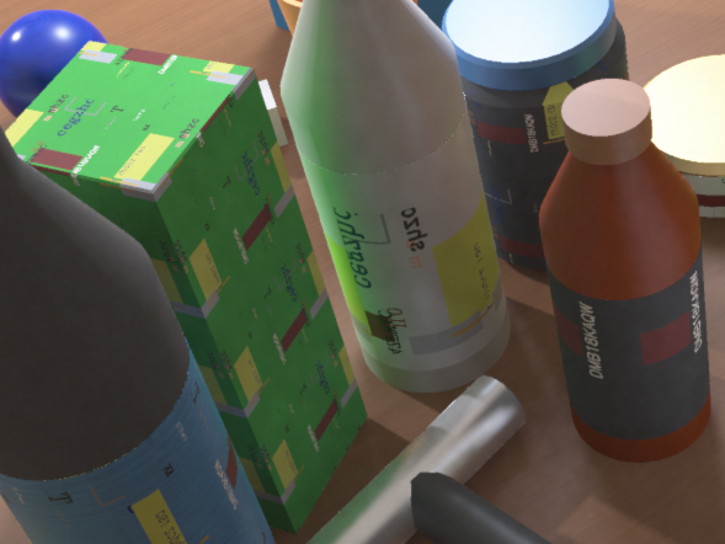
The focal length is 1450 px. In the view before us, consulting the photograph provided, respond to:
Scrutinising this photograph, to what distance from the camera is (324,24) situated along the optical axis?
1.700 feet

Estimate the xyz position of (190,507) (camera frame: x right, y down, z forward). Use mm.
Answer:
(-56, 77, 475)

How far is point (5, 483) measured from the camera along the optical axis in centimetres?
45.3

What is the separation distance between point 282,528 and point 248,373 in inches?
3.61

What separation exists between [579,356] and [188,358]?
0.163m

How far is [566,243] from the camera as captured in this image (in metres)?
0.512

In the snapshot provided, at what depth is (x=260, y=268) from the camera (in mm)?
527

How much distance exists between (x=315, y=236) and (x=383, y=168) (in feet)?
0.593

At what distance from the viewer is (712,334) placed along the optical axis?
62.2 cm

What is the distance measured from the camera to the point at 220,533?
0.493m

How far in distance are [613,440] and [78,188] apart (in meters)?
0.237

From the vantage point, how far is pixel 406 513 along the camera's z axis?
1.856ft

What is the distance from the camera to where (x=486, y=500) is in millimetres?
587

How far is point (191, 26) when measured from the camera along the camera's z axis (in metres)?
0.870

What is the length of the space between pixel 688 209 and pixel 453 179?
0.310 ft

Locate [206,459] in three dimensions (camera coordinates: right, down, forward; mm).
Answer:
(-51, 61, 476)

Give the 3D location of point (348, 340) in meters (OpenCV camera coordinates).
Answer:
(-0.006, 0.031, 0.664)
